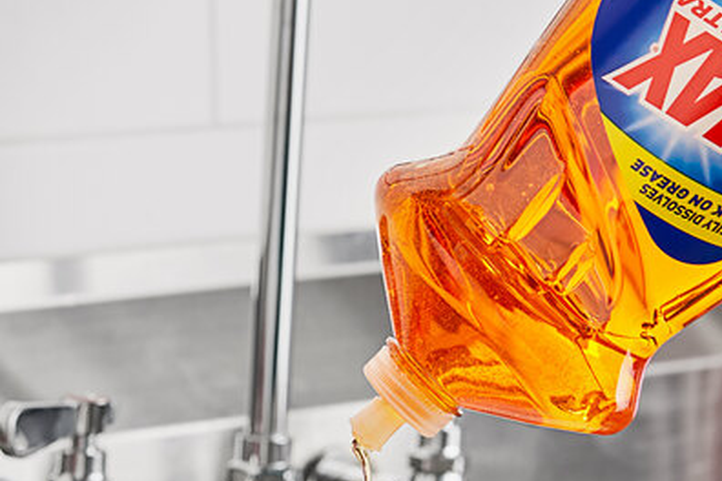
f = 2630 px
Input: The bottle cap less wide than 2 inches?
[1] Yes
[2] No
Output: 1
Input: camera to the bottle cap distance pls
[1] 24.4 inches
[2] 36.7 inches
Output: 2
